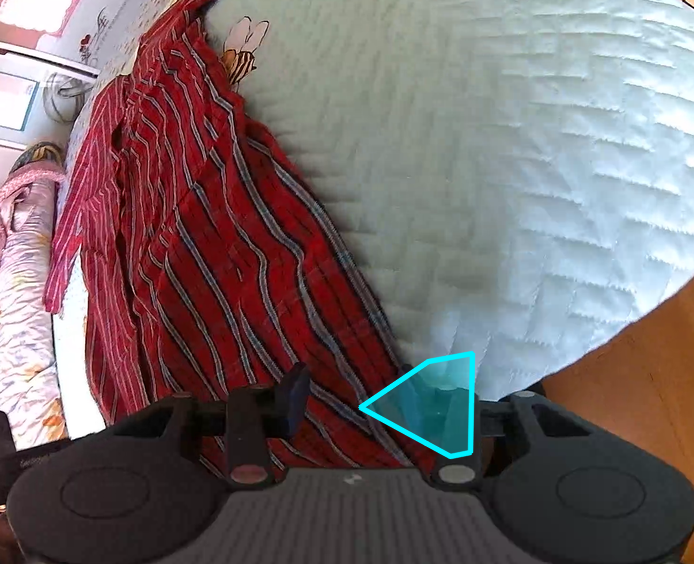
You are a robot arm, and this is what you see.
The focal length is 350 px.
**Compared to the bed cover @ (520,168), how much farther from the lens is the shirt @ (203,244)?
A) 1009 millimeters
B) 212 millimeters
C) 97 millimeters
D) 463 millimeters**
C

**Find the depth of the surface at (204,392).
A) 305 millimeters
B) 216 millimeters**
B

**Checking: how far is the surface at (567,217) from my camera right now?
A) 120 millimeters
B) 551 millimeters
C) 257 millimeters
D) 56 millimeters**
A

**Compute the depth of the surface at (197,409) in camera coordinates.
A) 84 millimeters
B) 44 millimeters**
A

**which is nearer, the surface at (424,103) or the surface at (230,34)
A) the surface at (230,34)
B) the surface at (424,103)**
B

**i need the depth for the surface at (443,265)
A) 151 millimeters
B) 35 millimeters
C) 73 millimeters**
A

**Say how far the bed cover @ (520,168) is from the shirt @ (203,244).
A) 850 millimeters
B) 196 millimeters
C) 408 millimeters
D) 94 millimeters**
B

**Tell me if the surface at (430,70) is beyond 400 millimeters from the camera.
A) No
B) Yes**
A

